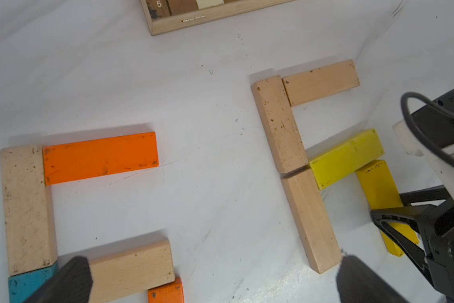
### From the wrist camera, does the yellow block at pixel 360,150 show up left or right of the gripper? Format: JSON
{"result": "right"}

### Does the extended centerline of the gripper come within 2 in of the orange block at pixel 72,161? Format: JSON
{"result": false}

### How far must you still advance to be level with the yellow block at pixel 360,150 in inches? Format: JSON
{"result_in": 6.9}

